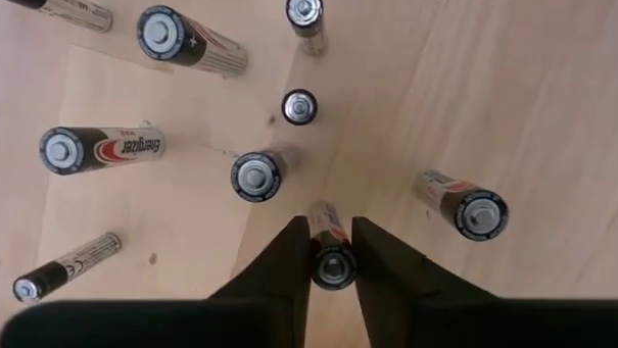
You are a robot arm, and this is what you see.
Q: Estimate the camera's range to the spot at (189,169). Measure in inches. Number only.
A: 5.6
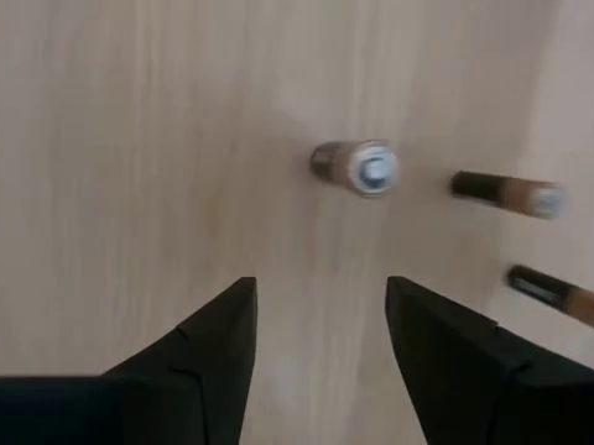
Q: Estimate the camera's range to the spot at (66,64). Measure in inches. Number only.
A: 4.9
